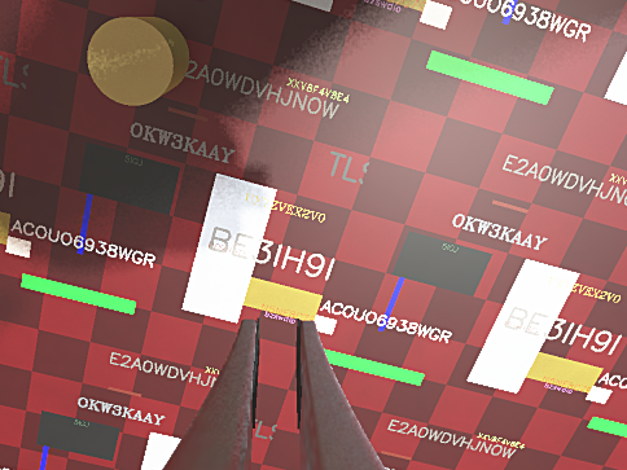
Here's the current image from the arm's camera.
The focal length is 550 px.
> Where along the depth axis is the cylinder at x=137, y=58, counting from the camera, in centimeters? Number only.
21.5
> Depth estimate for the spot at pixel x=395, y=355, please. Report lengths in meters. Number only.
0.319
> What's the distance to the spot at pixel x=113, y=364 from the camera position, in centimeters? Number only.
31.4
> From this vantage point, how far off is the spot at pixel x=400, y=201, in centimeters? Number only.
28.4
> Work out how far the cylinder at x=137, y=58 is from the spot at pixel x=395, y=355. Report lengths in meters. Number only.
0.210
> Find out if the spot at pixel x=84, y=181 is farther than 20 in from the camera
no
